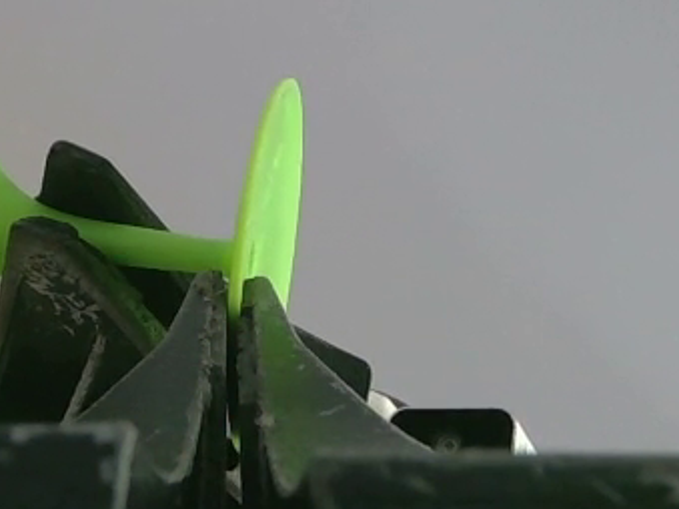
The picture puts pixel (623, 253) at a depth of 29.5 inches.
From where the picture was taken, pixel (41, 321) is about 6.5 inches away.
The distance between the camera and pixel (601, 127) comes out to 28.9 inches.
